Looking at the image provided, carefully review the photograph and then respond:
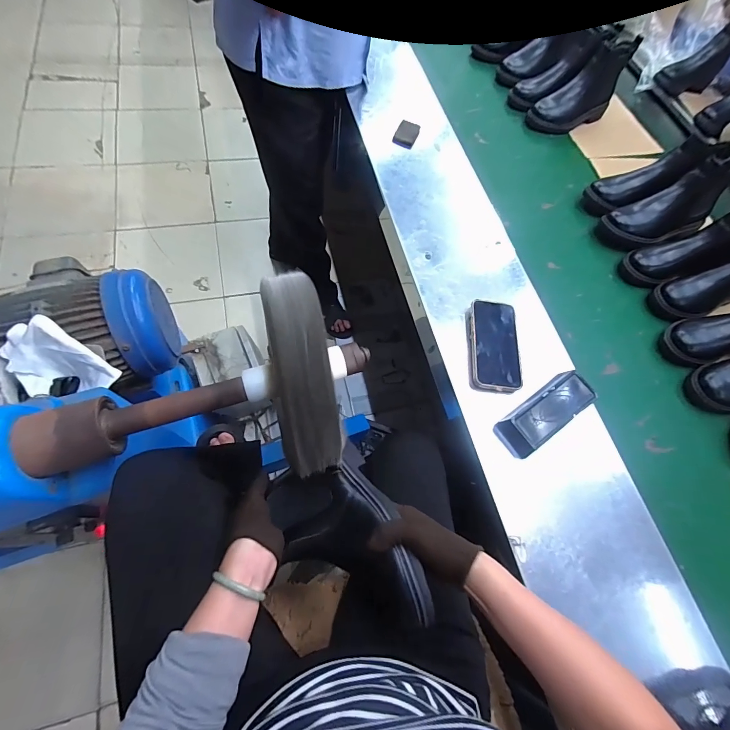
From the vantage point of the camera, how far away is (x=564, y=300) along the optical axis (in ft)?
2.320

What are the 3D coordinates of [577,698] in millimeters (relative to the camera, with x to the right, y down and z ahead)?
(193, 303, 325)

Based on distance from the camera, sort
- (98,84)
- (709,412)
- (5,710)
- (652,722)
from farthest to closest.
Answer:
(98,84), (5,710), (709,412), (652,722)

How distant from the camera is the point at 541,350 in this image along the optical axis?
0.622m

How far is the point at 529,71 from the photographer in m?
0.974

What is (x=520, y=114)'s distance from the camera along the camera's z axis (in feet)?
3.148

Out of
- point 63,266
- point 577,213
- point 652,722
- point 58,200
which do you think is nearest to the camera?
point 652,722

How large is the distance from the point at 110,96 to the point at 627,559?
2885 mm

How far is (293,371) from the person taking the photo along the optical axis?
0.355 meters

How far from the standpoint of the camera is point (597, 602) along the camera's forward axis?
0.474 m

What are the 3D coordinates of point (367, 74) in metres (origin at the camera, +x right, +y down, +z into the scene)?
(0.007, -0.726, 0.891)

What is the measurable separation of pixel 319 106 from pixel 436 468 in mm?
915

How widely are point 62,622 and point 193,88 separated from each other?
8.216ft

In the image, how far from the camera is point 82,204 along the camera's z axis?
159.7cm

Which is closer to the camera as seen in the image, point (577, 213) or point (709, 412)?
point (709, 412)

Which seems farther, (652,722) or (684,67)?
(684,67)

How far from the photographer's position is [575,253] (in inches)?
30.14

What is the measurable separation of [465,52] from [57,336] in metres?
1.289

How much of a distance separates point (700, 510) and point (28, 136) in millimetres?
2888

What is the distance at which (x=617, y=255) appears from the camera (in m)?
0.770

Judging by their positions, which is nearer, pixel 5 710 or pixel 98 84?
pixel 5 710

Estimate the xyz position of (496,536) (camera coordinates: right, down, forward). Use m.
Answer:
(0.187, 0.244, 0.508)

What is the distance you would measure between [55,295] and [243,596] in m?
0.615
